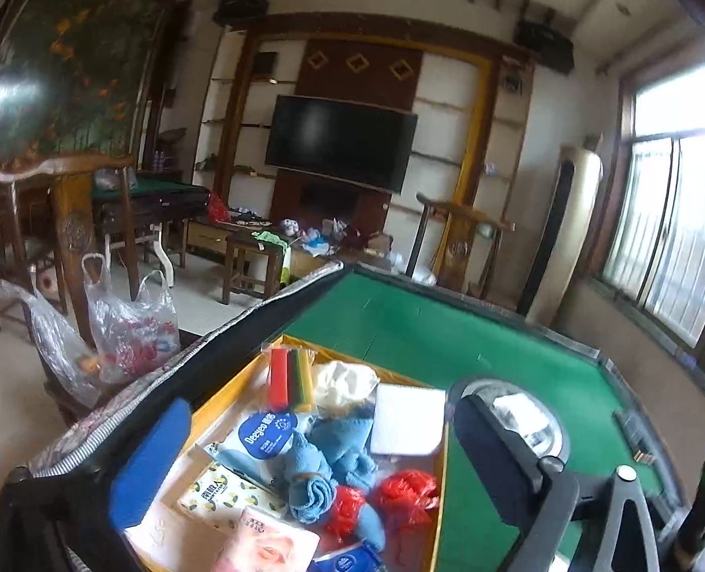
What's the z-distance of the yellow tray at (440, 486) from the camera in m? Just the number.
0.24
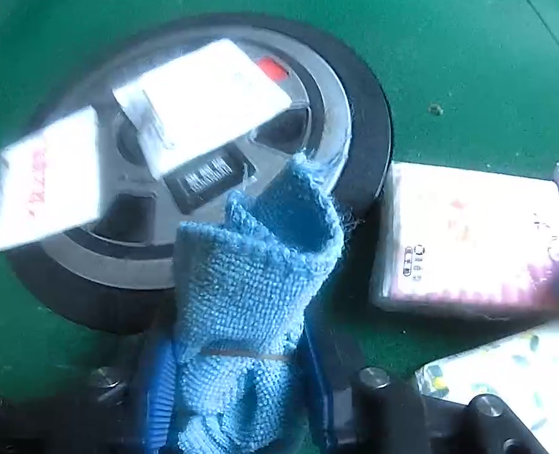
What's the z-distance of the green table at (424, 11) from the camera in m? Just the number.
0.25
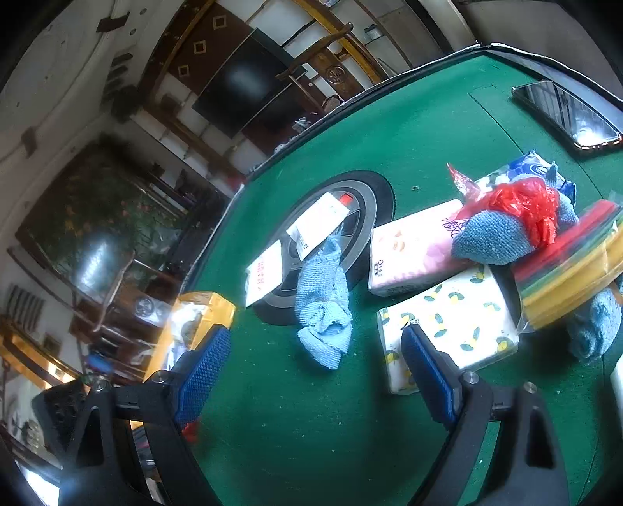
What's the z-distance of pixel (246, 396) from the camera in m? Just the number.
0.21
